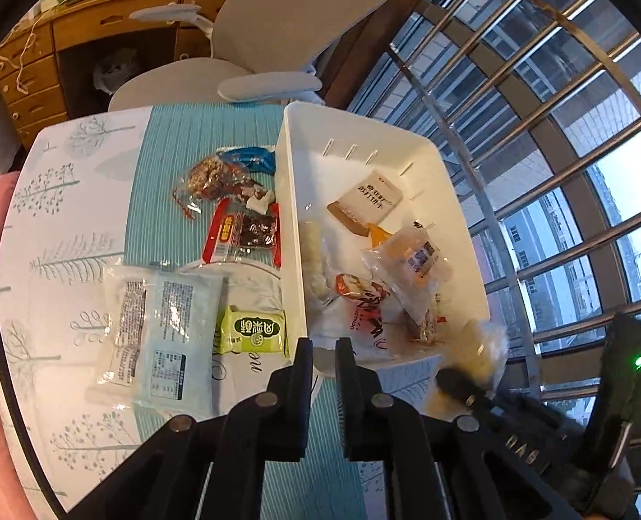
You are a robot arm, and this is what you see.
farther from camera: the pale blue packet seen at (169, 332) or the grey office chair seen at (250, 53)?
The grey office chair.
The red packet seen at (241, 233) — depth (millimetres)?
300 millimetres.
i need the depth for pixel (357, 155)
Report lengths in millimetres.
415 millimetres.
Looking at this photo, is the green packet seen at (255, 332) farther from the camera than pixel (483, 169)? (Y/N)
N.
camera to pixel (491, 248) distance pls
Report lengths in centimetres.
46.7 centimetres.
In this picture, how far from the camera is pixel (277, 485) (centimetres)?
22.2 centimetres.
